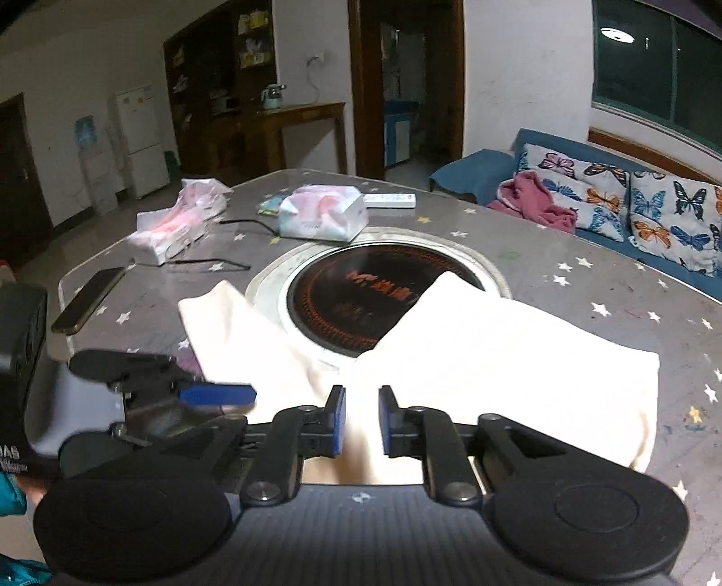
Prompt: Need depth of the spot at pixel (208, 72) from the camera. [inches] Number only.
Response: 109.3

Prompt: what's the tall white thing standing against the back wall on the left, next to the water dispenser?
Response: a fridge

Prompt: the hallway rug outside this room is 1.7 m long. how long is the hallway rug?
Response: 1.7 m

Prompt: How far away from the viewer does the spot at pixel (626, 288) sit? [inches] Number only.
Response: 15.0

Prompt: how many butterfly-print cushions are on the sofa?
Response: two

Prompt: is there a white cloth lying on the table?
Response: yes, a white cloth is spread out on the table.

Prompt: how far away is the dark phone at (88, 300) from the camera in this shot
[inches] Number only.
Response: 14.9

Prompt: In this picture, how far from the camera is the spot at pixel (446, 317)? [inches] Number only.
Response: 13.4

